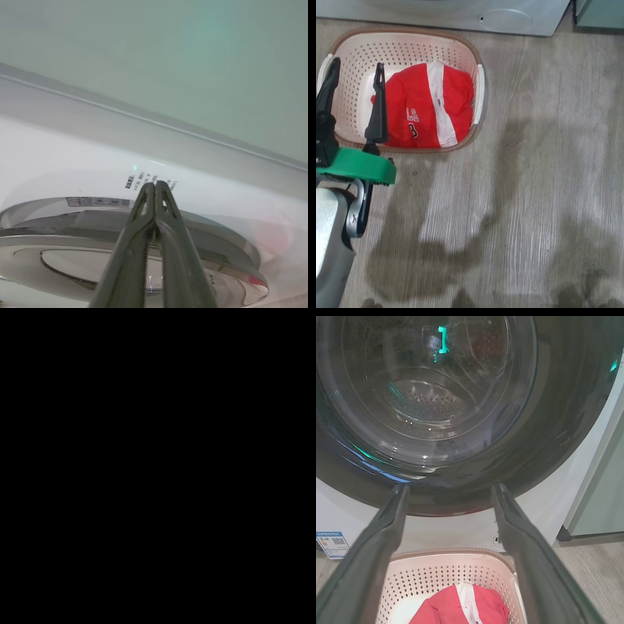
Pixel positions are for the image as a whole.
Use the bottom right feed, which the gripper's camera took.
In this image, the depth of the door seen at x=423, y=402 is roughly 0.35 meters.
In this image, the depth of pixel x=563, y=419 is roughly 0.31 meters.
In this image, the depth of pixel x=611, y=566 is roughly 0.60 meters.
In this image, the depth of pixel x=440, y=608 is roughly 0.42 meters.
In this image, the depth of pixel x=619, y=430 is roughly 0.39 meters.
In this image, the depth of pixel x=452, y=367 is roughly 0.32 meters.
